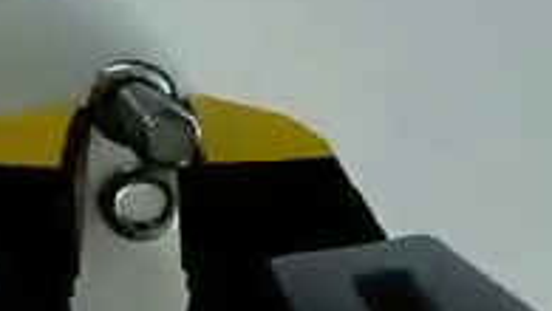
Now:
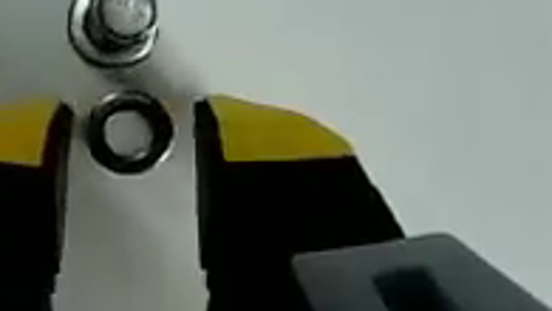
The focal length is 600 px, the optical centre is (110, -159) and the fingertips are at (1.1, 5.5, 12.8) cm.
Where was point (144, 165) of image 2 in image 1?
[157, 232]
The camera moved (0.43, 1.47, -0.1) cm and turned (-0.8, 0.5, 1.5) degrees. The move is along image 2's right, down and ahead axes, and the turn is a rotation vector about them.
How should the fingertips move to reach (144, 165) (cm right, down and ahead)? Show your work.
Same point in image 1: (157, 232)
Lens distortion: too large to triangulate
Depth ≈ 11.8 cm
Right of the camera ≈ 0.7 cm
Down from the camera ≈ 7.1 cm
From the fingertips = (right, down, depth) − fingertips = (0.7, 7.1, 11.8) − (1.1, 5.5, 12.8) = (-0.4, 1.6, -1.0) cm
Between the fingers? maybe
